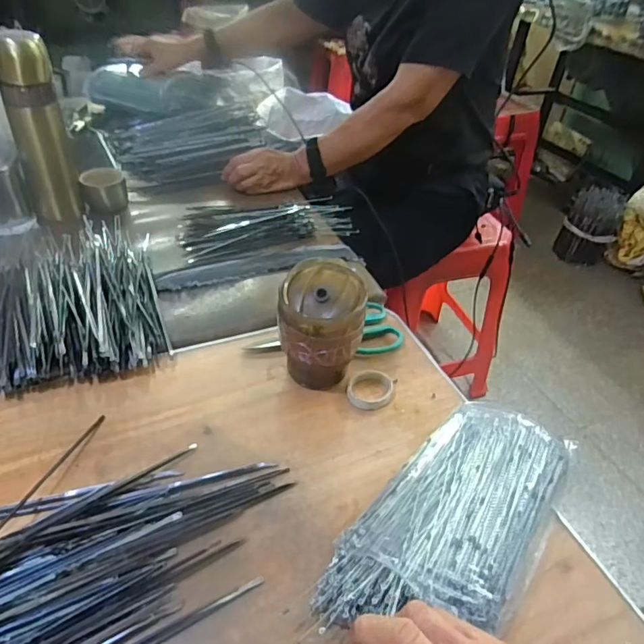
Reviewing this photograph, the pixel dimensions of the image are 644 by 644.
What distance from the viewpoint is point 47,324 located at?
1.659 feet

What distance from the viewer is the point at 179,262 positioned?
0.677m

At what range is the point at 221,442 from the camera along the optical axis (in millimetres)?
462

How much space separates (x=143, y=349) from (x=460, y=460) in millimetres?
335

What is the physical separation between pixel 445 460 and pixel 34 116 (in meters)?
0.663

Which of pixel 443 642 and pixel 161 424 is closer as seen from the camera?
pixel 443 642

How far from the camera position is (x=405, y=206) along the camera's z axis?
3.049ft

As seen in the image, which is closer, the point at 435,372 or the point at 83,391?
the point at 83,391

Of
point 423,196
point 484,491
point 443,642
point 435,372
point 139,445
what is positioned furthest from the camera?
point 423,196

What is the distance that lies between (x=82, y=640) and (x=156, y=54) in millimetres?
1058

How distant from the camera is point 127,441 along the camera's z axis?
46.0 centimetres

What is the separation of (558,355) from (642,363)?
28.4 cm

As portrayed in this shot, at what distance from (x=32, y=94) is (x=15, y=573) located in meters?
0.574

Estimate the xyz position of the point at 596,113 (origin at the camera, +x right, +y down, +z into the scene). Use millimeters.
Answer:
(1326, -1006, 2383)

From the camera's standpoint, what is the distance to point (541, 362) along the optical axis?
1.505m

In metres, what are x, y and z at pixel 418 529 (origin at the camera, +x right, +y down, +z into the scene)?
(0.073, 0.157, 0.372)

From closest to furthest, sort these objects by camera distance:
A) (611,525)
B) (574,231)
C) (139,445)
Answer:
(139,445) < (611,525) < (574,231)

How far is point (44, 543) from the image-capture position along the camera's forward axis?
1.214 ft

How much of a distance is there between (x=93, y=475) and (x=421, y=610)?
0.977ft

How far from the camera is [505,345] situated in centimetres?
152.9

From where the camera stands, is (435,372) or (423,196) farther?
(423,196)

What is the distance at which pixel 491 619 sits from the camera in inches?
12.93

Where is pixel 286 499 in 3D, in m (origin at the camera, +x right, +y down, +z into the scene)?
(-0.030, 0.152, 0.422)
